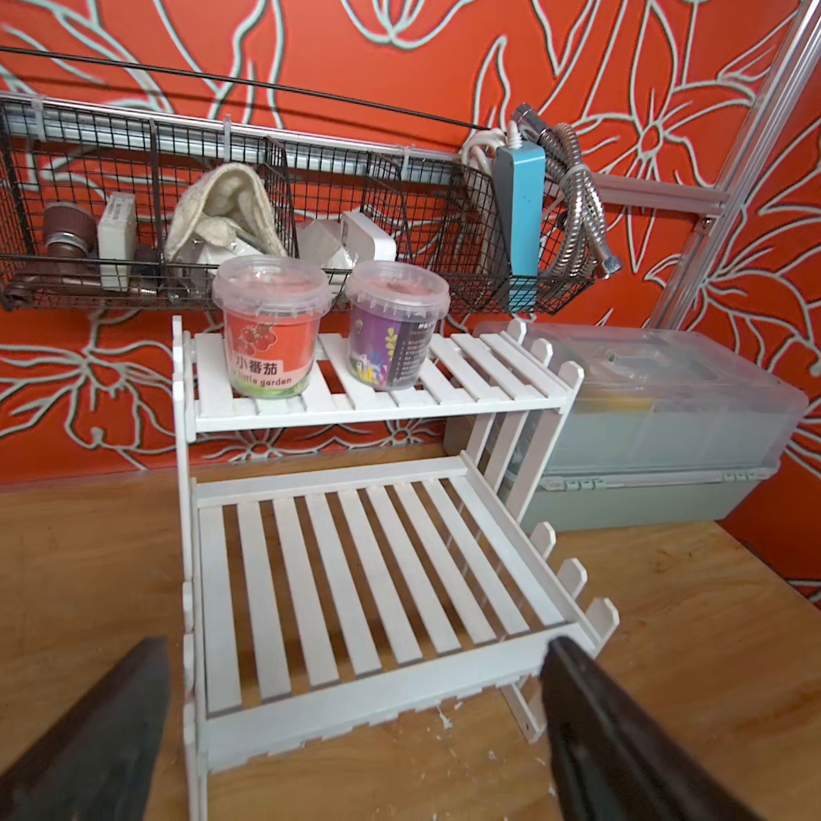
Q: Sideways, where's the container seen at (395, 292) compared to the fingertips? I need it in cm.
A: right: 3 cm
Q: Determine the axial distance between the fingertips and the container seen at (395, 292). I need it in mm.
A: 231 mm
